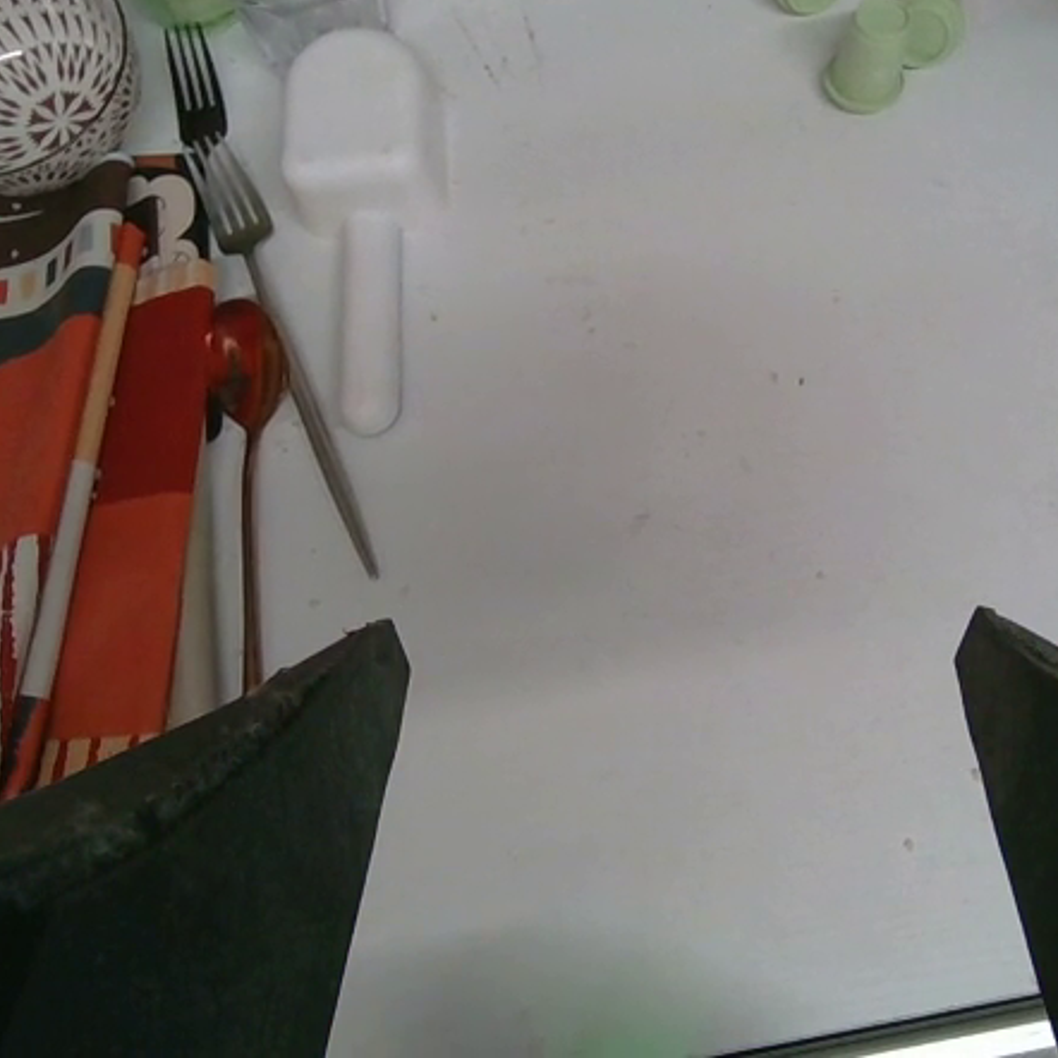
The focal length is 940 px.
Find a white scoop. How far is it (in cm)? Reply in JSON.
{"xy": [362, 161], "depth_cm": 39.4}
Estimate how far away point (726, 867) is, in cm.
33.9
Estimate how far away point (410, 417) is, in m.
0.401
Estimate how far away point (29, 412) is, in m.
0.382
